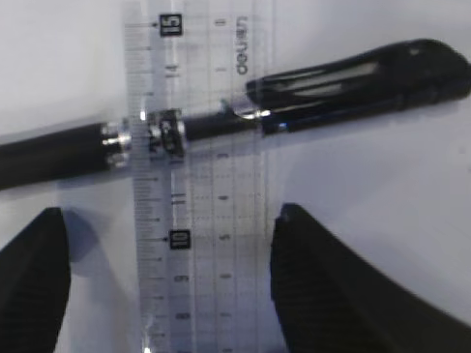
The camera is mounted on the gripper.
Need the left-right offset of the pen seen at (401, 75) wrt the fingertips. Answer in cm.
5 to the right
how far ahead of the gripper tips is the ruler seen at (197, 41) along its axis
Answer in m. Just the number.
0.01
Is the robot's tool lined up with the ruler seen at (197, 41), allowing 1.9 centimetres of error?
nope
